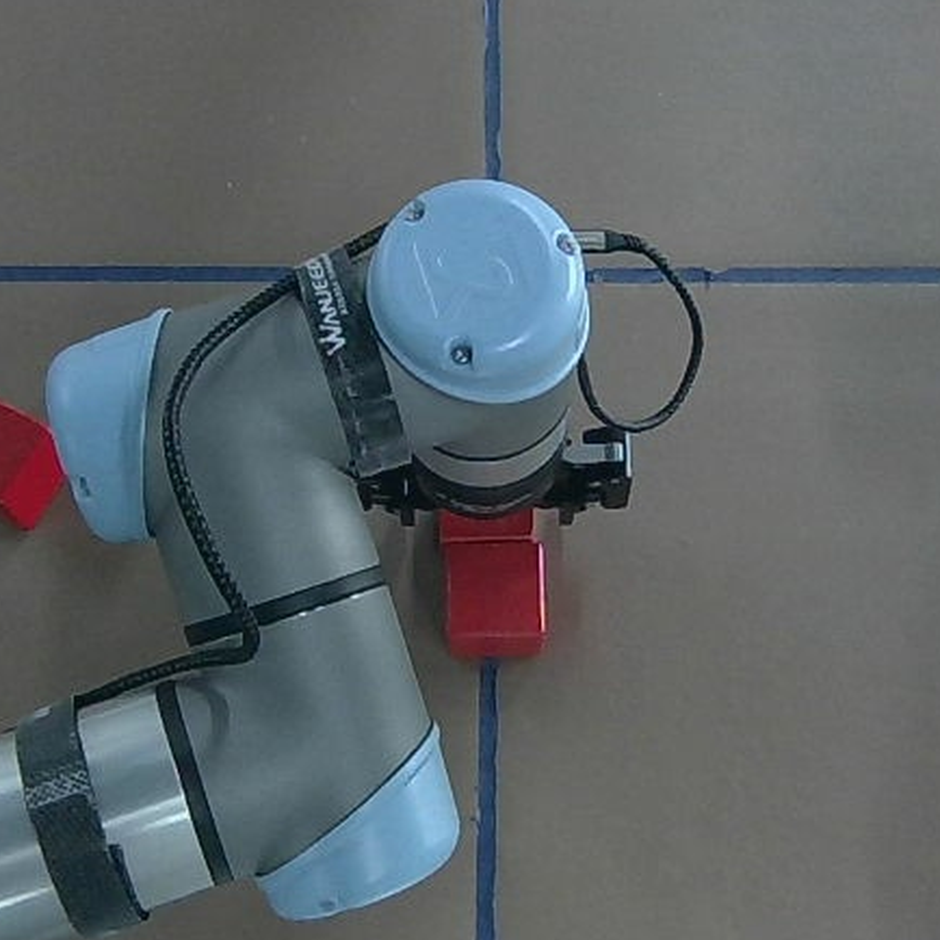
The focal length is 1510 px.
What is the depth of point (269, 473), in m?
0.523
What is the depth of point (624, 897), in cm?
77.2
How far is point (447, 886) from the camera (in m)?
0.772
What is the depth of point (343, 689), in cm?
52.2
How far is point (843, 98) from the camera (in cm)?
94.1
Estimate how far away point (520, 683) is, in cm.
81.3
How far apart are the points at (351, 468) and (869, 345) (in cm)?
43.0
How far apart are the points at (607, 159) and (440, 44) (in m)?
0.131
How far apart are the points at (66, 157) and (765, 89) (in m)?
0.434
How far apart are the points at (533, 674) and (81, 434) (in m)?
0.359
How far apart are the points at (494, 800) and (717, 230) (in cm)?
36.1
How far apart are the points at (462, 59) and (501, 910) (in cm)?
51.1
